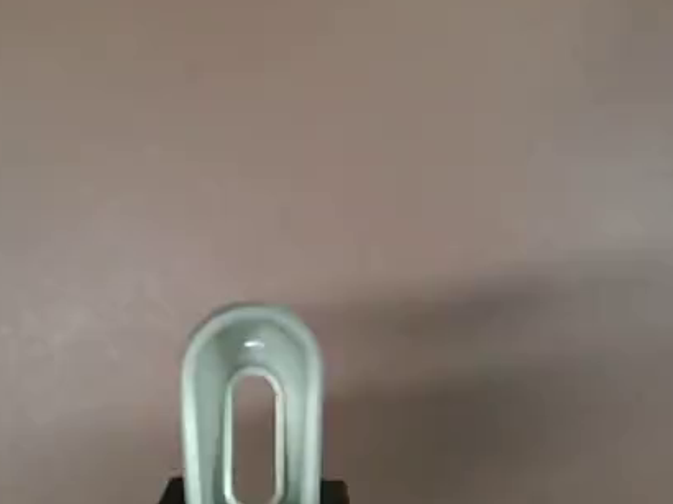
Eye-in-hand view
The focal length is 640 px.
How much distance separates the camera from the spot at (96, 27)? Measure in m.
about 0.386 m
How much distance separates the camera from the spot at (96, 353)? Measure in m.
about 0.362 m
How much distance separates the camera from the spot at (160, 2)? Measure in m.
about 0.394 m
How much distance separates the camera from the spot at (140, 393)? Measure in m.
about 0.363 m
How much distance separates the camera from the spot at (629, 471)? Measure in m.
about 0.403 m
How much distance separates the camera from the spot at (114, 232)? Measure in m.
about 0.372 m
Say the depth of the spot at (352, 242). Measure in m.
about 0.394 m
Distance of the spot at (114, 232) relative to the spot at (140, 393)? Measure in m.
about 0.097 m
